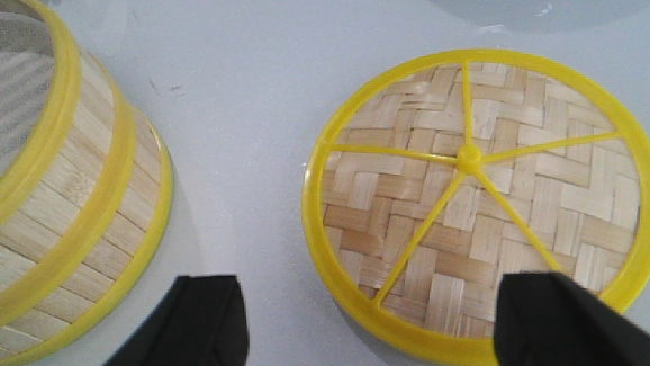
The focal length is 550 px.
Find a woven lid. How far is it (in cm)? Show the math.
Pixel: (470, 168)
Edge pixels: (319, 270), (640, 130)
Apparent span = sqrt((640 - 319)^2 + (270 - 130)^2) = 350 px
Physical span: about 21.7 cm
Distance from the camera = focal length * physical span / apparent span = 550 * 21.7 / 350 = 34.1 cm
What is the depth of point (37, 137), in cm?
28.6
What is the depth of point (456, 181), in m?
0.331
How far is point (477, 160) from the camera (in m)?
0.332
